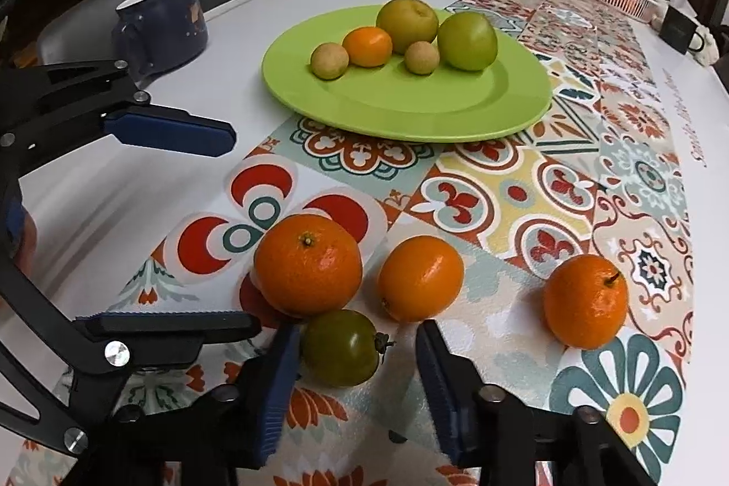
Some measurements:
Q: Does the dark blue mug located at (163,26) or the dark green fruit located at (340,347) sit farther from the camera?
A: The dark blue mug
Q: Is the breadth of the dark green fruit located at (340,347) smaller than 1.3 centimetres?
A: No
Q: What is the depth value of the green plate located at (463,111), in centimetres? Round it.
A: Approx. 20 centimetres
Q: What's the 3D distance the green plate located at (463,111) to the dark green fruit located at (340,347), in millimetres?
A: Approx. 166 millimetres
